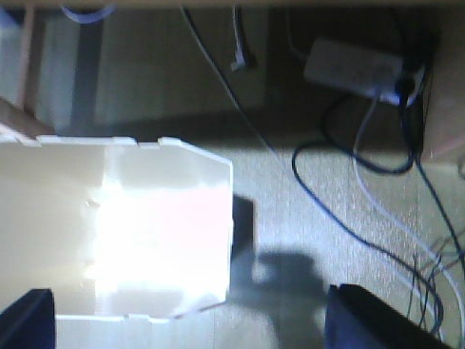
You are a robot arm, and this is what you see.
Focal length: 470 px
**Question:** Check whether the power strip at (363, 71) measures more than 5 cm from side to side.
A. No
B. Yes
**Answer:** B

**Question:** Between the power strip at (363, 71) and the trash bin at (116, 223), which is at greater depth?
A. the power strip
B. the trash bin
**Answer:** A

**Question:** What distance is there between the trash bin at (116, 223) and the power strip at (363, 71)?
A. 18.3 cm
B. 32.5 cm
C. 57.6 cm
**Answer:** C

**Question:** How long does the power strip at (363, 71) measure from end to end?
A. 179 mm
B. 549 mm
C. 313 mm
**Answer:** A

